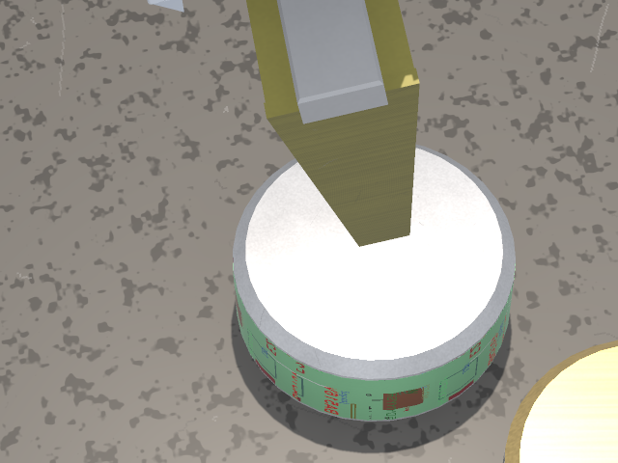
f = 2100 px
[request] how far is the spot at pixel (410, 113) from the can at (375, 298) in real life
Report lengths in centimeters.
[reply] About 30.5 centimetres.
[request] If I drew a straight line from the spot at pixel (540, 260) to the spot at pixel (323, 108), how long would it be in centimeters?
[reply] I get 37.4 centimetres.
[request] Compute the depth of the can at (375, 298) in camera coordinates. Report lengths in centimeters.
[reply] It's about 61.8 centimetres away.
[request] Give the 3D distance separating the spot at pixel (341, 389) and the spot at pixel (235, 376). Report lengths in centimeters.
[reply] My estimate is 4.3 centimetres.
